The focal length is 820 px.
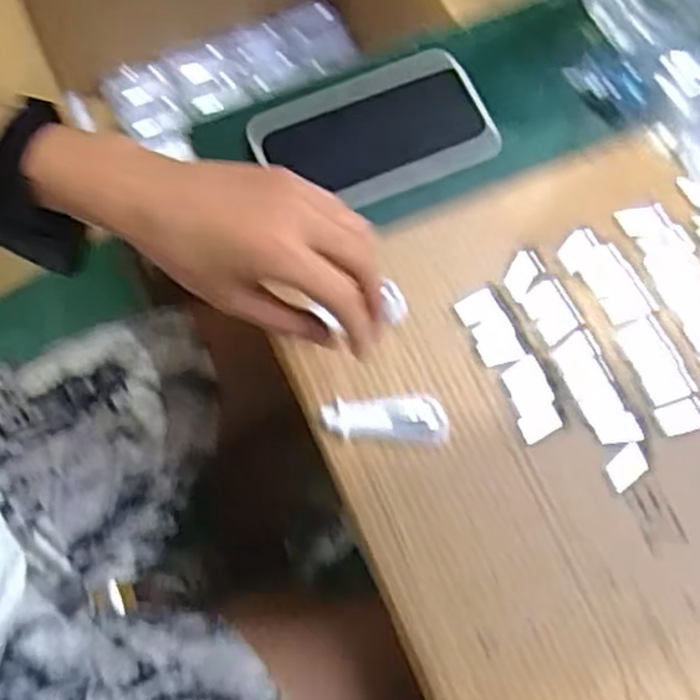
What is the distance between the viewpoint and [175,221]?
1.350ft

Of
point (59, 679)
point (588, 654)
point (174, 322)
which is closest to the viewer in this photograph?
point (588, 654)

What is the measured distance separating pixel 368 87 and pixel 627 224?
20.6 cm

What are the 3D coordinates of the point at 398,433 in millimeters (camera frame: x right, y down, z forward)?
(29, 53, 538)

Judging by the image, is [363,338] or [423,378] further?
[423,378]

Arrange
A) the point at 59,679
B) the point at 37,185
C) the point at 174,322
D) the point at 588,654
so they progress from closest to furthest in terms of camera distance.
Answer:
1. the point at 37,185
2. the point at 588,654
3. the point at 59,679
4. the point at 174,322

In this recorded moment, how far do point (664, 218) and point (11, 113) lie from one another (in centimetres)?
43.5

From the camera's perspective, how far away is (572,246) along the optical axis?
58.3 centimetres

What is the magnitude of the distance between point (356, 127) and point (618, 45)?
0.706ft

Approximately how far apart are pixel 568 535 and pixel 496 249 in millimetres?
191

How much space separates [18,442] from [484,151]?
41.4 centimetres

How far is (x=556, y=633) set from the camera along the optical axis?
52.0cm

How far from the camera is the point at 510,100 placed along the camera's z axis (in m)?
0.607

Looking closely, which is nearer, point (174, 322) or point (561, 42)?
point (561, 42)

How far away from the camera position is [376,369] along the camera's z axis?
0.548 metres

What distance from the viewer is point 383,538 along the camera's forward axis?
1.720 feet

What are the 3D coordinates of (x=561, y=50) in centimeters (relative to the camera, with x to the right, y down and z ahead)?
(15.5, -22.5, 62.1)

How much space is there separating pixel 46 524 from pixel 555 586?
1.210 feet

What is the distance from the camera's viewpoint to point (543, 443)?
21.69 inches

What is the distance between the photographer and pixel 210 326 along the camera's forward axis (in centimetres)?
72.7

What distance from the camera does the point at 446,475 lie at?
54.3 centimetres

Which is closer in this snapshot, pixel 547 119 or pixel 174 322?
pixel 547 119

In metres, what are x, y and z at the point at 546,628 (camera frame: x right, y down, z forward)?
(0.115, 0.165, 0.520)
